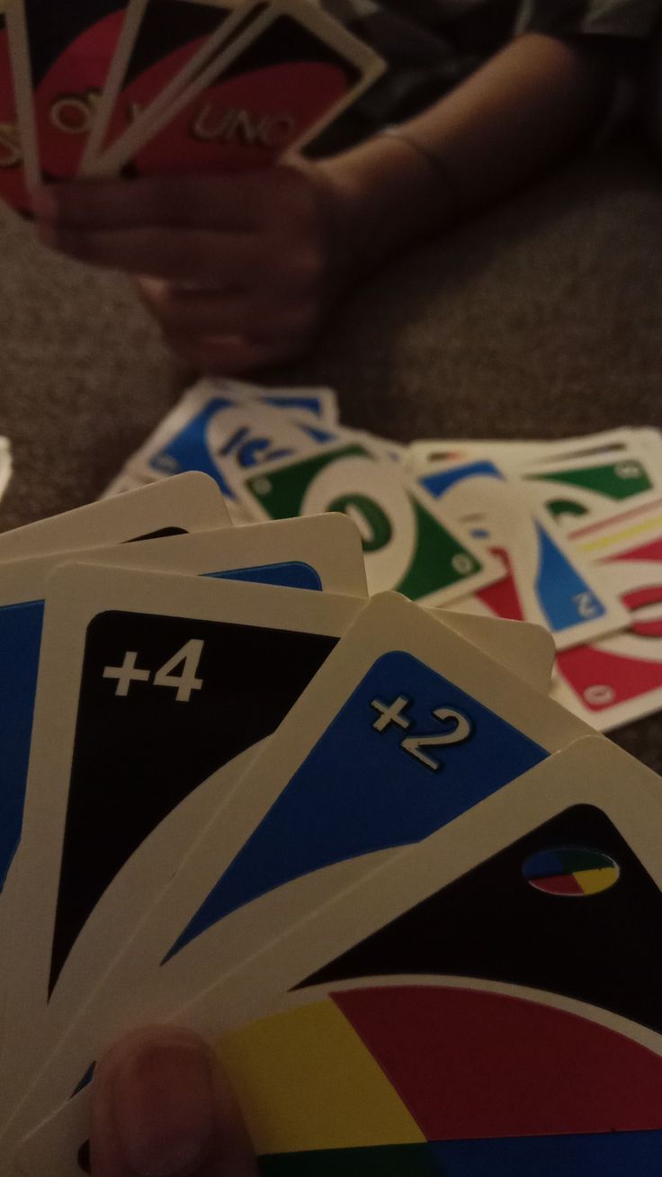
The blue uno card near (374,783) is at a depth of 13.4 cm.
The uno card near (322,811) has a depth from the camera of 13.4 cm.
